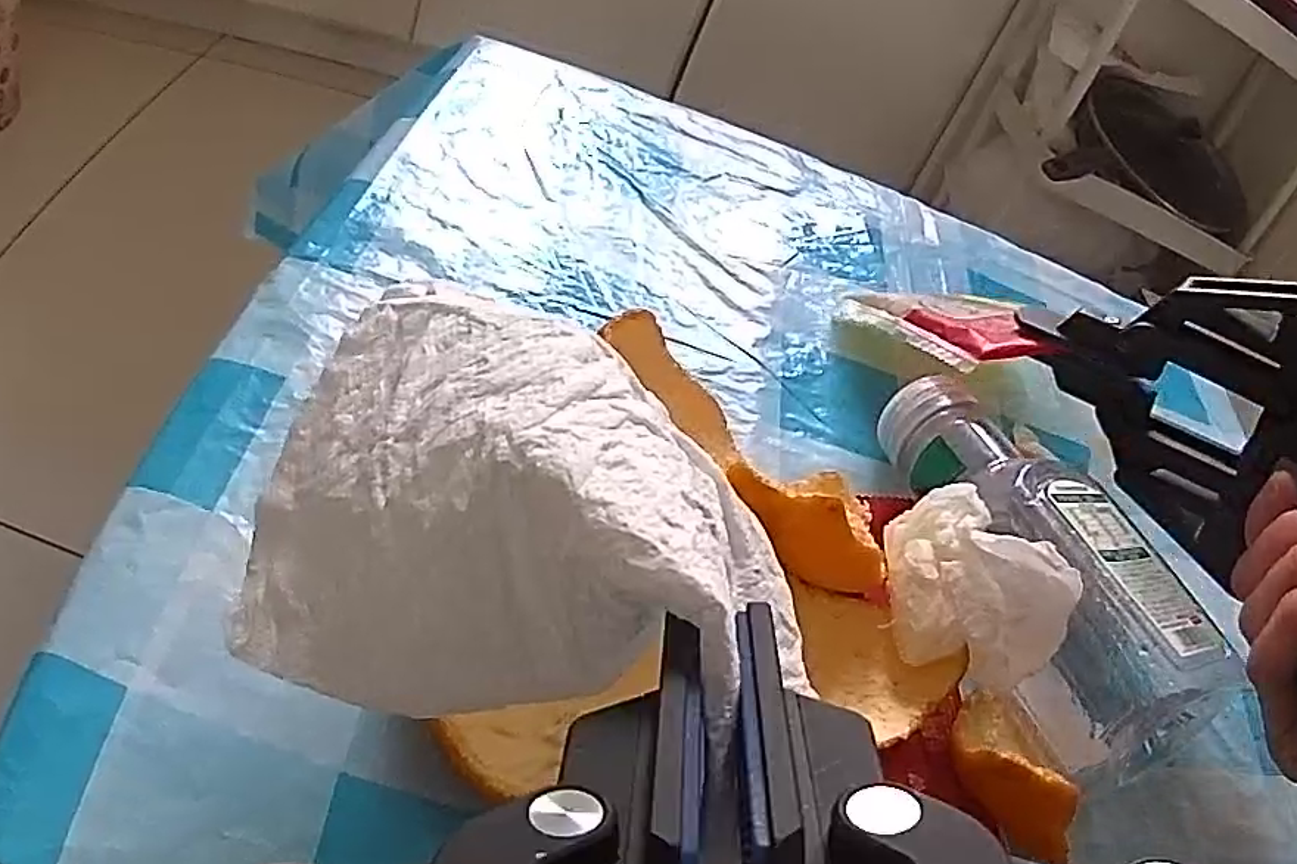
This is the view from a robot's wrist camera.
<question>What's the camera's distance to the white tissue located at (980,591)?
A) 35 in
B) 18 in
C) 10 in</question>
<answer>C</answer>
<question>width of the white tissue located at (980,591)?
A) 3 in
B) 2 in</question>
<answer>B</answer>
